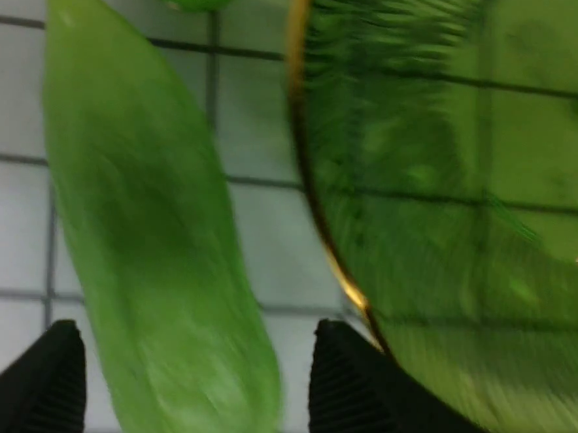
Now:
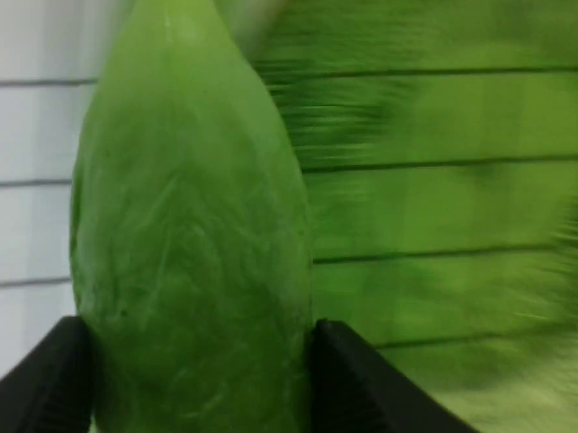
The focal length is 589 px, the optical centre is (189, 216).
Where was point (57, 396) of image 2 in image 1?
on the gripper
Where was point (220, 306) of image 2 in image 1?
moved
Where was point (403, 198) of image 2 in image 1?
[489, 133]
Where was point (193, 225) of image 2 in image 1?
moved
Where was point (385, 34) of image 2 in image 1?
out of view
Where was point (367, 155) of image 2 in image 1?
[457, 71]
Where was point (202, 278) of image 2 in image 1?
moved
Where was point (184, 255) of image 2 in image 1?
moved
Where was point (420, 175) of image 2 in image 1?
[513, 108]
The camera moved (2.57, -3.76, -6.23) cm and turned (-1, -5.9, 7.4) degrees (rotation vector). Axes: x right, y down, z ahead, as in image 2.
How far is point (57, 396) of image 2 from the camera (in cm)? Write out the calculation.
In image 1: it moves with the camera, so can't triangulate
Estimated depth ≈ 9.1 cm
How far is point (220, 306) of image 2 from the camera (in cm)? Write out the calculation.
In image 1: it moved, so can't triangulate
Estimated depth ≈ 9.6 cm
